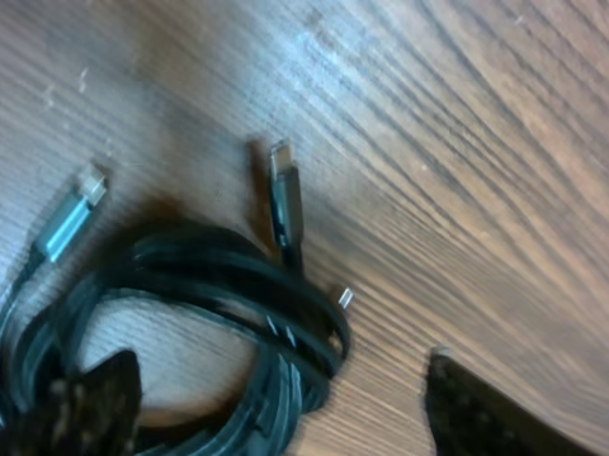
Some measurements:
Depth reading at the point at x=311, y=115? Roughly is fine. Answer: about 133 millimetres
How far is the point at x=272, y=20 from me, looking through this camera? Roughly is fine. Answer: about 121 millimetres
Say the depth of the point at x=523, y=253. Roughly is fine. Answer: about 173 millimetres
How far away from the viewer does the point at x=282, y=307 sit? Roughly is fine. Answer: about 128 millimetres
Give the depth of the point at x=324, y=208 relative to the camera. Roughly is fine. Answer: about 145 millimetres
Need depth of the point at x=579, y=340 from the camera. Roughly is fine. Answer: about 198 millimetres
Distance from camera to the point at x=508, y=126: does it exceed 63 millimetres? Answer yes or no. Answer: yes
